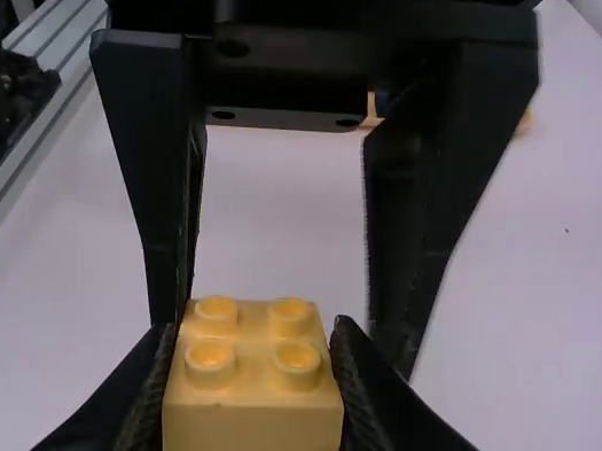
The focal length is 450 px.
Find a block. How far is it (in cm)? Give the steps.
Location: (251, 410)
Edges: (169, 373), (331, 373)
Apparent size = 331 - 169 = 162 px
True size: about 2.9 cm
Depth = focal length * true size / apparent size = 450 * 2.9 / 162 = 8.1 cm
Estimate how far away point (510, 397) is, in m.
0.280
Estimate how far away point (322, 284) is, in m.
0.342
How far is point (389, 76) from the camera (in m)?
0.117
